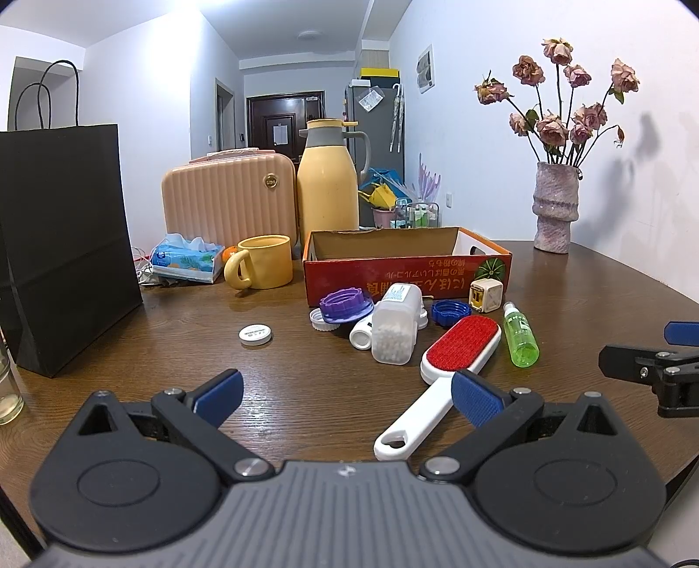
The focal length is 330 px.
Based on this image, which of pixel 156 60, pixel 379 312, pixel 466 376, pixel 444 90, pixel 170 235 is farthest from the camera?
pixel 156 60

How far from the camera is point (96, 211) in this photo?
380 millimetres

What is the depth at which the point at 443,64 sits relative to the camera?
174.7cm

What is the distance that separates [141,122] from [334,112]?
2908mm

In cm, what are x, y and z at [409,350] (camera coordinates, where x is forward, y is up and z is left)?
(32.9, -6.1, -6.3)

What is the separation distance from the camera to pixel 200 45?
2.27 meters

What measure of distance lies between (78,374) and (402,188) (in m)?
2.66

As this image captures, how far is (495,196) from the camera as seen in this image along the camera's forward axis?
57.30 inches

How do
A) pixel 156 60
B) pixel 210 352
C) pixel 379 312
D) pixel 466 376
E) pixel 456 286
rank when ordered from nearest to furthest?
pixel 466 376 < pixel 379 312 < pixel 210 352 < pixel 456 286 < pixel 156 60

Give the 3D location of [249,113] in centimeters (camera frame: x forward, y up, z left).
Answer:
(427.1, 269.6, 149.9)

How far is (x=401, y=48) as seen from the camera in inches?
102.69

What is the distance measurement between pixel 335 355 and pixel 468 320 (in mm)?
158

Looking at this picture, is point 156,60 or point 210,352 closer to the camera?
point 210,352

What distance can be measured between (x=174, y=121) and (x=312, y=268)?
2804mm

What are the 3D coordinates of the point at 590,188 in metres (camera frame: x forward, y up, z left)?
(0.780, 0.321, -0.761)

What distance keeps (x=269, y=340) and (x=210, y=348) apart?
7.7 centimetres

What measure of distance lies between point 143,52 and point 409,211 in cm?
291.1

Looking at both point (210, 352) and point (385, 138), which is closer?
point (210, 352)

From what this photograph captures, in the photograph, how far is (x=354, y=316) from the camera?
1.272 feet

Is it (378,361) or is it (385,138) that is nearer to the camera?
(378,361)

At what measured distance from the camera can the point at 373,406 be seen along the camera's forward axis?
28.0 centimetres

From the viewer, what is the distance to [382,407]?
0.28m

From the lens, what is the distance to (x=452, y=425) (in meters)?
0.25
